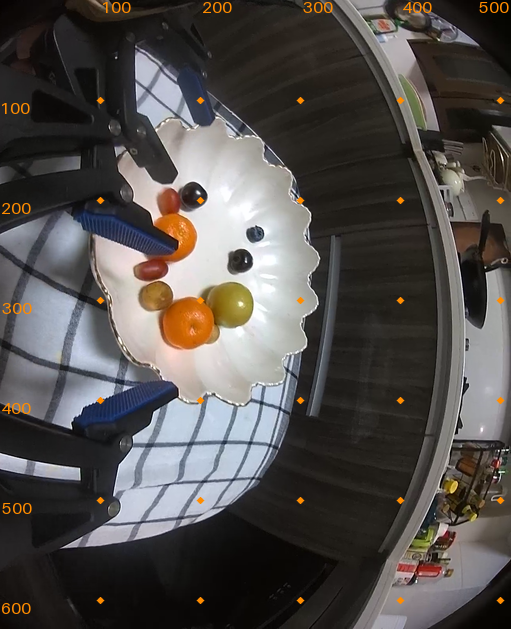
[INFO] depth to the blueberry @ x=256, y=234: 11.9 inches
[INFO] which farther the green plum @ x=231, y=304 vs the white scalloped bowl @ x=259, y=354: the white scalloped bowl
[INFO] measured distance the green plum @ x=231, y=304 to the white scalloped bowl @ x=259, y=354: 3.1 inches
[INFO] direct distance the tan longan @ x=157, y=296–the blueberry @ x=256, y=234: 6.6 inches
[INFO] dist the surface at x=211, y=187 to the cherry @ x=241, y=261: 3.8 inches
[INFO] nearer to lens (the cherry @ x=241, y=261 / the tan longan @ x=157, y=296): the tan longan
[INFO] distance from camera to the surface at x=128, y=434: 2.7 inches
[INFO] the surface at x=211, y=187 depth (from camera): 10.1 inches
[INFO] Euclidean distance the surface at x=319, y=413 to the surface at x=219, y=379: 19.9 inches
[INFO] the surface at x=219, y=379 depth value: 9.0 inches
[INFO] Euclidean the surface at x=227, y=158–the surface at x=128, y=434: 11.1 inches
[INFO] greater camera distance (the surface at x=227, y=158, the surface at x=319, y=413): the surface at x=319, y=413
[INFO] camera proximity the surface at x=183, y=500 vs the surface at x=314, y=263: the surface at x=183, y=500
